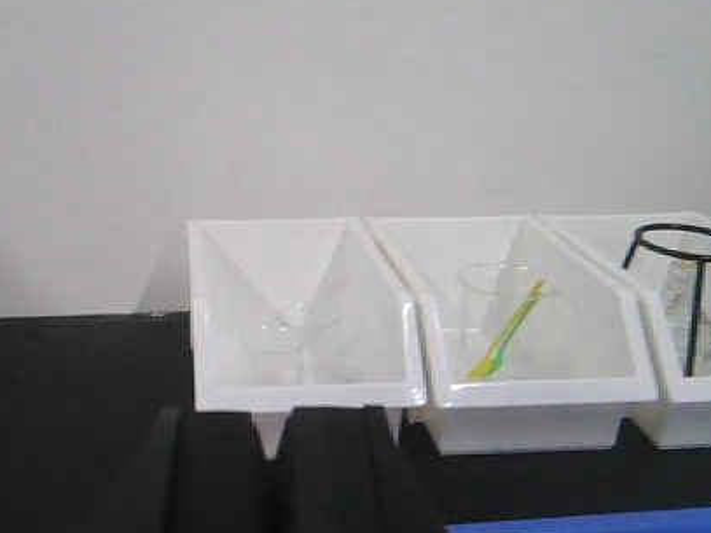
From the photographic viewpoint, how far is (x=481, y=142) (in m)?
0.826

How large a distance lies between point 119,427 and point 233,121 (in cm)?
29.7

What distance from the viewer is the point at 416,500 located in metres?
0.096

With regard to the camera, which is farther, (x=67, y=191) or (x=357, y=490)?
(x=67, y=191)

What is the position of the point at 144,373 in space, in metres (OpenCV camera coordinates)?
(-0.176, 0.089, 0.704)

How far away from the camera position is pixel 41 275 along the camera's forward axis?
78.5 centimetres

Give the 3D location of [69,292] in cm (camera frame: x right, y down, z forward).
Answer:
(-27.2, 2.5, 79.6)

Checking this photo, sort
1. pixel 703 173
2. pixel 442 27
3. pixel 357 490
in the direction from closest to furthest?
pixel 357 490 < pixel 442 27 < pixel 703 173

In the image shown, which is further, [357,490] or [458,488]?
[458,488]

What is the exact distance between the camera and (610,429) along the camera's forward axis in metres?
0.633

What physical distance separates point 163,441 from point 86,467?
51.5cm

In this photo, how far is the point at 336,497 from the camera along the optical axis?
9.3cm

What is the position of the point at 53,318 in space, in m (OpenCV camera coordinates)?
(-0.286, 0.050, 0.793)

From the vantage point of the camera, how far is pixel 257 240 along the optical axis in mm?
753

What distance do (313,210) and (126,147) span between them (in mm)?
185

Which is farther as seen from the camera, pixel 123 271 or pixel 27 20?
pixel 123 271

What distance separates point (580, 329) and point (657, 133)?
0.955ft

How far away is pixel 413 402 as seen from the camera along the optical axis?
1.879 feet

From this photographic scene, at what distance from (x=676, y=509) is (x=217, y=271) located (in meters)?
0.378

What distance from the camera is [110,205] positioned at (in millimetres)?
774

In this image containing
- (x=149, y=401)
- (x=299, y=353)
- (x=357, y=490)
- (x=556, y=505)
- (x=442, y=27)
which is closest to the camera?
(x=357, y=490)

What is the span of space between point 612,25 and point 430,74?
0.172 meters

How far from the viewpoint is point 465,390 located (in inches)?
22.87
